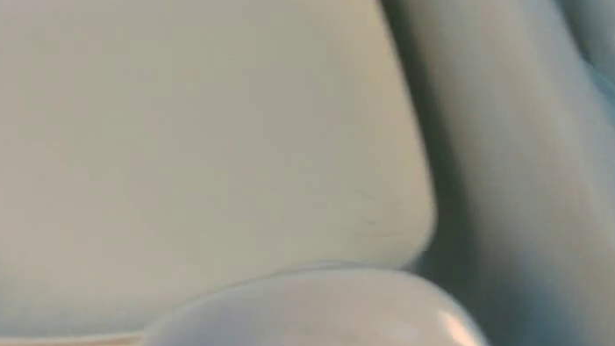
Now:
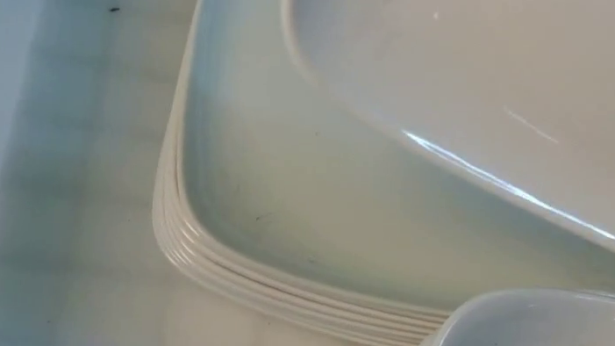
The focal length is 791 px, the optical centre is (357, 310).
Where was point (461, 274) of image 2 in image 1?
[229, 273]
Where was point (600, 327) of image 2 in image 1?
[319, 303]
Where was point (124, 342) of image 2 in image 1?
out of view
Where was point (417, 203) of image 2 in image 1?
[165, 214]
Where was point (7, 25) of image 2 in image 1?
out of view
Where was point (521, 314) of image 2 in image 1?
[222, 320]
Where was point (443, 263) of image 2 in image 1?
[206, 268]
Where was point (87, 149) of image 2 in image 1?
out of view
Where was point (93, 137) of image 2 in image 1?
out of view
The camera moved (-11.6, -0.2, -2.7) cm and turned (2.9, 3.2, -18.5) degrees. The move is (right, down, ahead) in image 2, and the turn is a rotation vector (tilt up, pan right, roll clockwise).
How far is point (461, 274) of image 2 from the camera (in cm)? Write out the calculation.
In image 1: (229, 273)
Lens distortion: small
Without the rotation = (229, 273) rotated by (-2.9, -3.2, 18.5) degrees = (196, 266)
Disparity in x = 196 - 461 = -265 px
Pixels from centre = 196 - 357 = -161 px
Depth = (focal length * move right - pixels from centre * move ahead) / disparity = (791 * (-11.6) - (-161) * (-2.7)) / (-265) = (-9175.6 - 434.7) / (-265) = -9610.3 / (-265) = 36.3 cm
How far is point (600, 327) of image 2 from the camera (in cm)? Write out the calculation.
In image 1: (319, 303)
Lens distortion: small
Without the rotation = (319, 303) rotated by (-2.9, -3.2, 18.5) degrees = (273, 324)
Disparity in x = 273 - 600 = -327 px
Pixels from centre = 273 - 357 = -84 px
Depth = (focal length * move right - pixels from centre * move ahead) / disparity = (791 * (-11.6) - (-84) * (-2.7)) / (-327) = (-9175.6 - 226.8) / (-327) = -9402.4 / (-327) = 28.8 cm
